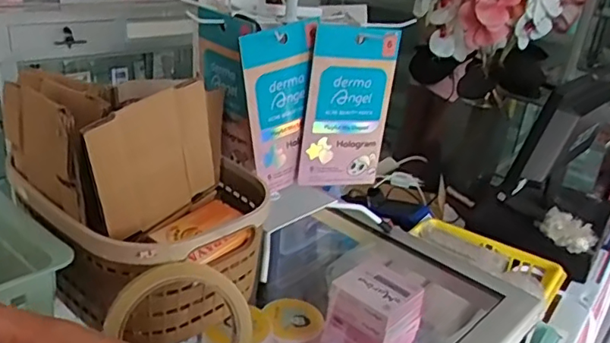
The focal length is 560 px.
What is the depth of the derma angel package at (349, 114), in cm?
49.4
